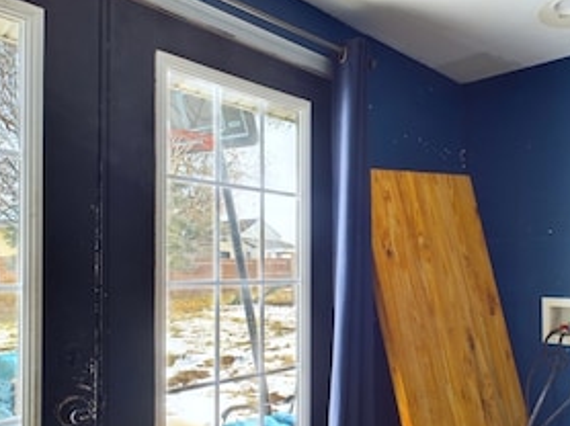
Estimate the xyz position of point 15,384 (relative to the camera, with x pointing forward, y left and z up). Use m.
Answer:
(1.47, 0.67, -0.45)

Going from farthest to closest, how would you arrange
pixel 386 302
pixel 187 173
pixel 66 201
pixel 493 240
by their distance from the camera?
pixel 493 240 > pixel 386 302 > pixel 187 173 > pixel 66 201

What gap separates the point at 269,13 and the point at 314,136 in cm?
49

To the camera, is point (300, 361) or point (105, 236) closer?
point (105, 236)

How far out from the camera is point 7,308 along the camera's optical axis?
1480mm

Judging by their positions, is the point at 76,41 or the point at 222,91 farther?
the point at 222,91

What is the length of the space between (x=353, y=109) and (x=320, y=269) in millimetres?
678

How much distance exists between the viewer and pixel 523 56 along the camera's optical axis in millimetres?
2586

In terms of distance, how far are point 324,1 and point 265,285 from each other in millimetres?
1201

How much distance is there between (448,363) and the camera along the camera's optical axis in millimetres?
2286

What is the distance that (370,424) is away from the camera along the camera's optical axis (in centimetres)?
209

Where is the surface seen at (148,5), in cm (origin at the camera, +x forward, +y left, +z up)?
(176, 39, 63)

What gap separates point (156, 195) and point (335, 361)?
36.4 inches

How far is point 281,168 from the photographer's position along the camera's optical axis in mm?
2123

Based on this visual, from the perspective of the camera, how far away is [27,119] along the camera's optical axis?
5.01 feet

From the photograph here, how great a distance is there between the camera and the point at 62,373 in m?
1.52

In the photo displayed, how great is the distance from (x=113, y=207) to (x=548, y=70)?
2.28 m

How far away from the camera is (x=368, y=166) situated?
7.36 feet

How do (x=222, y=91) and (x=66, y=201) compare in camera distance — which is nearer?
(x=66, y=201)

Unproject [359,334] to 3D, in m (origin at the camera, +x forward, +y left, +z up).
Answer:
(2.08, -0.33, -0.51)

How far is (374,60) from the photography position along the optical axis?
93.2 inches

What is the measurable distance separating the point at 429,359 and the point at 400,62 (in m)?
1.51

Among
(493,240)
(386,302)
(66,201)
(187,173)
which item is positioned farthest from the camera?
(493,240)
